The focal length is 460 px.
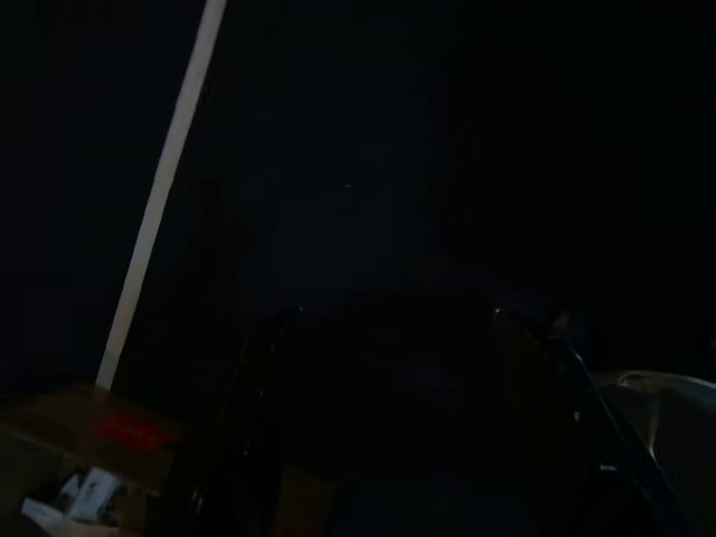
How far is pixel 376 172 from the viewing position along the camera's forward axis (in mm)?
621

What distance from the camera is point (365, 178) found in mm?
622

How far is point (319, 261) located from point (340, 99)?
22.5cm

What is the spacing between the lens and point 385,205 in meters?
0.62

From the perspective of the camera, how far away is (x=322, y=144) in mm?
627

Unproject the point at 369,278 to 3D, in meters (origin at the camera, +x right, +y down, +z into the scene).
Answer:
(0.012, 0.013, 0.615)

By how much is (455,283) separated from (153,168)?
18.26 inches

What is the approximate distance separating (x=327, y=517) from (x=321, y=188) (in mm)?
439

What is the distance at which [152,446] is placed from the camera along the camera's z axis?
553mm

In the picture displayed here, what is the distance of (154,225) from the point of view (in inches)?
25.97

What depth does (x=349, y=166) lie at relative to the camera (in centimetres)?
62.5

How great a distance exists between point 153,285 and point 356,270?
11.59 inches

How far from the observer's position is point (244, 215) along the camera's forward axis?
0.64 meters

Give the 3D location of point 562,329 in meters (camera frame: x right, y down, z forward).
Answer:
(0.262, 0.079, 0.591)

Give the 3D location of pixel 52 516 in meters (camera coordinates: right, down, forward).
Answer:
(-0.401, 0.323, 0.593)

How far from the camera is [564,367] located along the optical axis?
0.08 metres

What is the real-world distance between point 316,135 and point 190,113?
18.8 centimetres

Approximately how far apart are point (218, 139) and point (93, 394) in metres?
0.40
